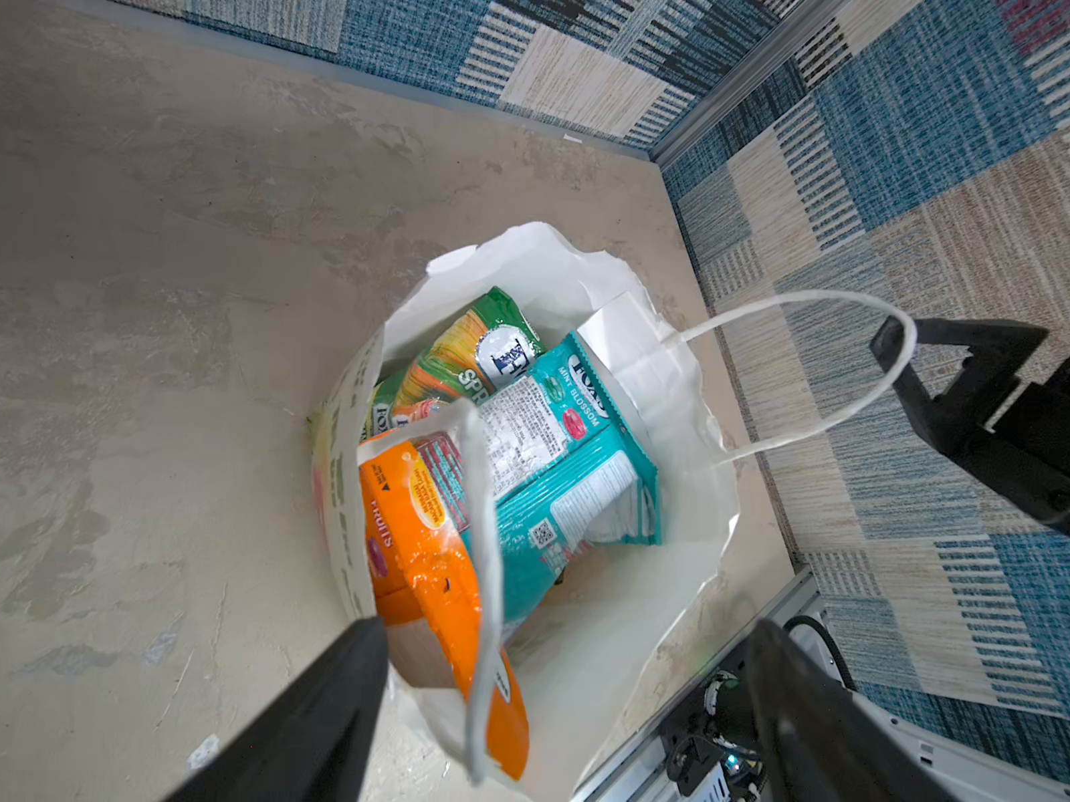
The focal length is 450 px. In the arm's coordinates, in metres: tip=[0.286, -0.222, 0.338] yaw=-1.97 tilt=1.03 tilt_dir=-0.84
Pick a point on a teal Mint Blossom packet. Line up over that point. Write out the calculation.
Teal Mint Blossom packet: pixel (574, 486)
Spot straight below the gripper: (316, 612)
Offset right in the picture ≈ 0.106 m
Offset up in the picture ≈ 0.070 m
Picture right, in the arm's axes = (cos(yaw), sin(yaw)) = (cos(-1.97), sin(-1.97)) = (-0.389, -0.921)
Picture up, in the arm's axes = (-sin(yaw), cos(yaw)) = (0.921, -0.389)
Move = offset right × picture right + offset up × picture up = 0.106 × (-0.389, -0.921) + 0.070 × (0.921, -0.389) = (0.023, -0.125) m
Goal = tip + move = (0.286, -0.222) + (0.023, -0.125) = (0.309, -0.347) m
Distance to move = √(0.023² + (-0.125)²) = 0.127 m
Already lined up (within 0.02 m)? 0.127 ≥ 0.02, so no
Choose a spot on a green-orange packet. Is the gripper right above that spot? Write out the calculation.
Green-orange packet: pixel (461, 349)
Spot straight below the gripper: (316, 612)
Offset right in the picture ≈ 0.026 m
Offset up in the picture ≈ 0.140 m
Picture right, in the arm's axes = (cos(yaw), sin(yaw)) = (cos(-1.97), sin(-1.97)) = (-0.389, -0.921)
Picture up, in the arm's axes = (-sin(yaw), cos(yaw)) = (0.921, -0.389)
Move = offset right × picture right + offset up × picture up = 0.026 × (-0.389, -0.921) + 0.140 × (0.921, -0.389) = (0.119, -0.078) m
Goal = tip + move = (0.286, -0.222) + (0.119, -0.078) = (0.405, -0.300) m
Distance to move = √(0.119² + (-0.078)²) = 0.142 m
Lined up (within 0.02 m)? 0.142 ≥ 0.02, so no
